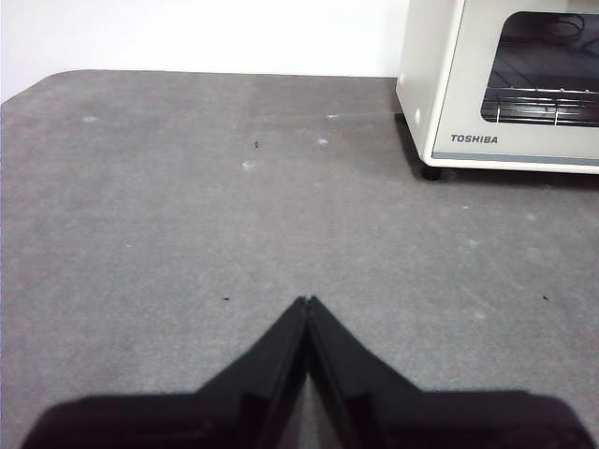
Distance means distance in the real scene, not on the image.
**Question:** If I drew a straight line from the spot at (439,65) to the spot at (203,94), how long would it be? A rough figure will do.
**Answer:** 358 mm

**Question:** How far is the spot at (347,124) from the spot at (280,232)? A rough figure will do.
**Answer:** 237 mm

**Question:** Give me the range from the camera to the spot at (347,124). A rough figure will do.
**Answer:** 525 mm

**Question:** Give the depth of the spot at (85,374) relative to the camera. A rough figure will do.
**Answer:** 231 mm

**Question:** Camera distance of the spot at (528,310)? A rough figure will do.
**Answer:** 279 mm

